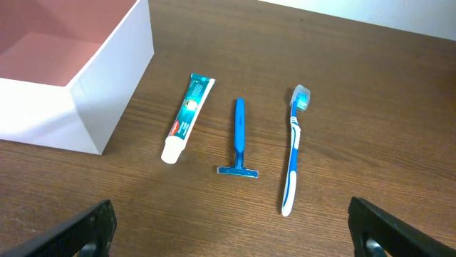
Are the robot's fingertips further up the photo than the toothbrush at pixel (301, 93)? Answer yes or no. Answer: No
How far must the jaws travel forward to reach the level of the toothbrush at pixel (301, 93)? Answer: About 0.245 metres
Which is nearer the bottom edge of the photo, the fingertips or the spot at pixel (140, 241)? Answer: The spot at pixel (140, 241)
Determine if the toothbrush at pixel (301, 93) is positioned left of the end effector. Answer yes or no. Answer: No
